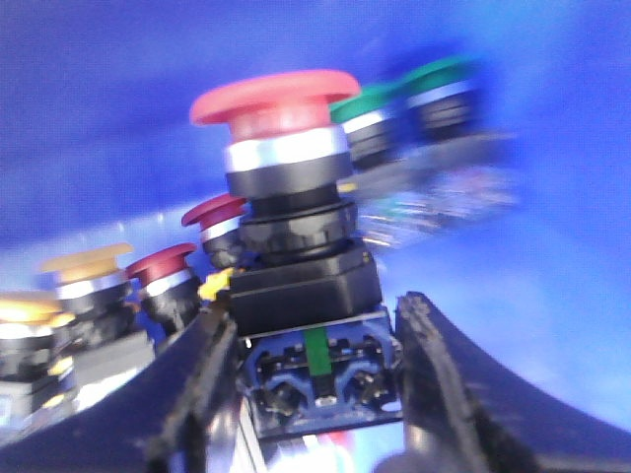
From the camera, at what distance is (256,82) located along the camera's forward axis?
0.347 feet

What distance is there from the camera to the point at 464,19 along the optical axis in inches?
8.66

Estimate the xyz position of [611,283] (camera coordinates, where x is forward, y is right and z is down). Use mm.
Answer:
(189, 114, 26)

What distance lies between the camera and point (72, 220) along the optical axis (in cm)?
28.6

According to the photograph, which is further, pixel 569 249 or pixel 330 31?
pixel 330 31

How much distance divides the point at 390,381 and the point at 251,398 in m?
0.021

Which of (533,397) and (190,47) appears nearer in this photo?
(533,397)

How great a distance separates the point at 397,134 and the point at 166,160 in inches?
5.33

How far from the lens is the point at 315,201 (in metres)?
0.113

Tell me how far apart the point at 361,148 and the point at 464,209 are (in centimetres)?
6.5

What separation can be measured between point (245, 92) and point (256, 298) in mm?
46

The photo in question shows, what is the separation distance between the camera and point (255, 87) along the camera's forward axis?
4.14 inches

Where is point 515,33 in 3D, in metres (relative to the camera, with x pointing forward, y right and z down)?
(0.193, 0.078, -0.072)

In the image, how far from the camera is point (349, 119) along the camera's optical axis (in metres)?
0.255

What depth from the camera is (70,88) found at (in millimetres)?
214

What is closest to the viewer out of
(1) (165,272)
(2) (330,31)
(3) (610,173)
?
(3) (610,173)

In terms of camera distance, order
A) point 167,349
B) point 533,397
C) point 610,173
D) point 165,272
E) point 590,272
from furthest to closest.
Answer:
point 165,272 > point 590,272 > point 610,173 > point 167,349 > point 533,397

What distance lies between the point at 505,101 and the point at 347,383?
178mm

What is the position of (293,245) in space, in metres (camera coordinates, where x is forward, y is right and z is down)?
(0.110, -0.005, 0.007)

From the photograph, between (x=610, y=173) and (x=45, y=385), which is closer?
(x=610, y=173)

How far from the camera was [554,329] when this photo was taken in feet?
0.771

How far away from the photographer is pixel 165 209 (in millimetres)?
285

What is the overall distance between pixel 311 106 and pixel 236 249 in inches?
4.92
